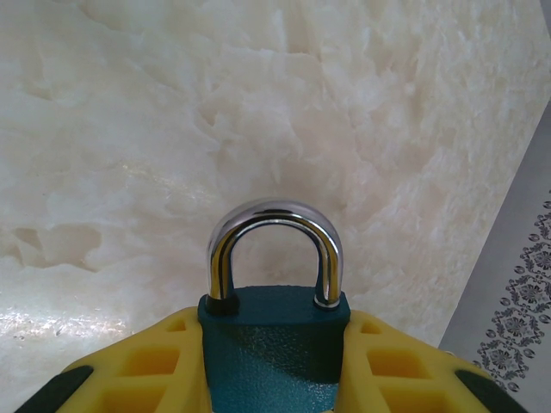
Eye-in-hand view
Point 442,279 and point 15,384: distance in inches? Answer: 19.7 inches
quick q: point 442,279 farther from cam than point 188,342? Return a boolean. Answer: true
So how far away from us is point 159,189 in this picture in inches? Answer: 8.0 inches
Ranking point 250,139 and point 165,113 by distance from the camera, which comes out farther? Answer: point 250,139
